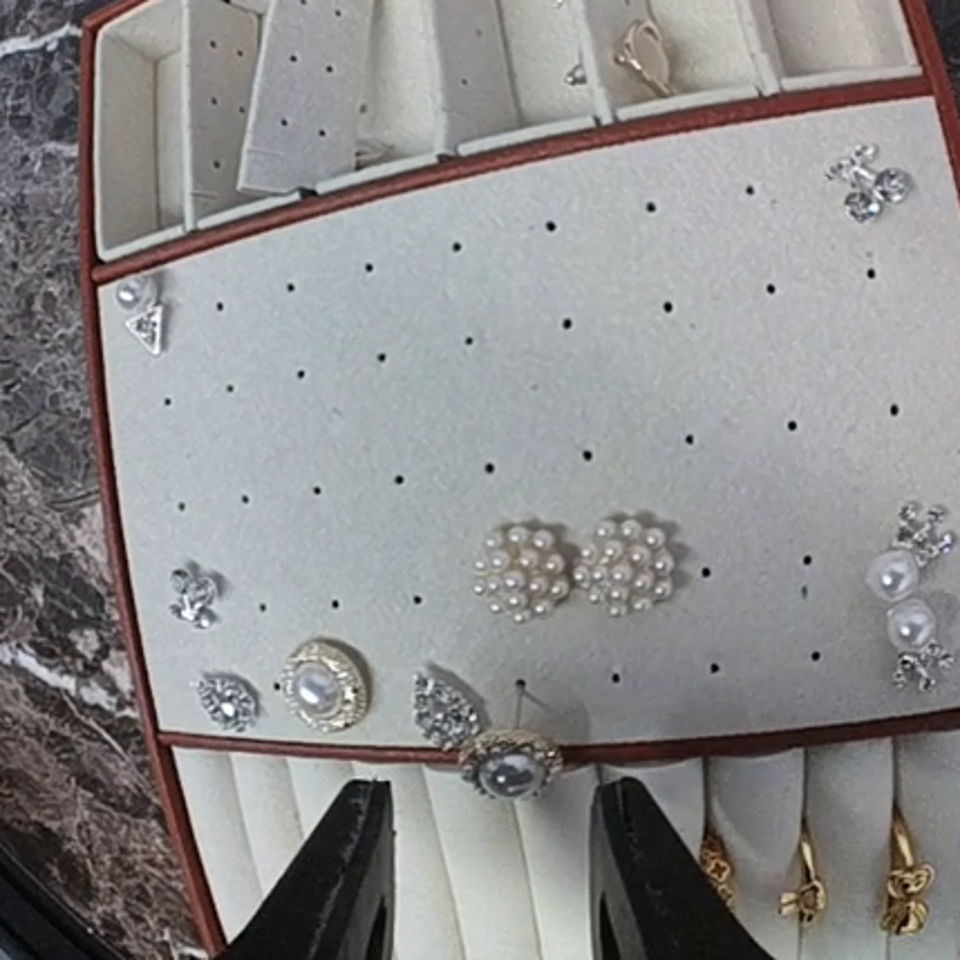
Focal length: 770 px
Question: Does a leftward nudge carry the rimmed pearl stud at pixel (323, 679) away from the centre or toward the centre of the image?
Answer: Away from the centre

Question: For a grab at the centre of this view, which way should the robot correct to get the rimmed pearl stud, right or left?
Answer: Left

